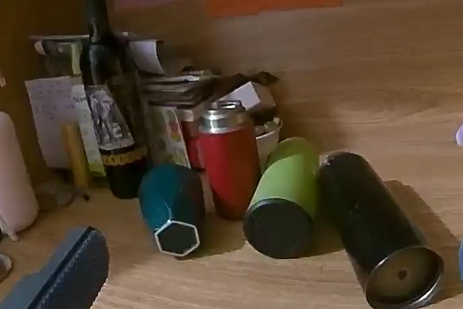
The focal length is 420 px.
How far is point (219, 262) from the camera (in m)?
0.386
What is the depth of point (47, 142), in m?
0.590
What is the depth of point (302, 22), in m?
0.595
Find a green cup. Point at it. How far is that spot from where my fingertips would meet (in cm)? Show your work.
Where the fingertips would meet: pixel (286, 229), depth: about 12.9 cm
Green cup: pixel (278, 225), depth: about 37.0 cm
Forward = object depth - fingertip depth = 37.0 - 12.9 = 24.1 cm
Right of the fingertips: about -0.6 cm
Down from the fingertips: about 6.4 cm
Distance = sqrt(forward^2 + right^2 + down^2) = sqrt(24.1^2 + (-0.6)^2 + 6.4^2) = 24.9 cm
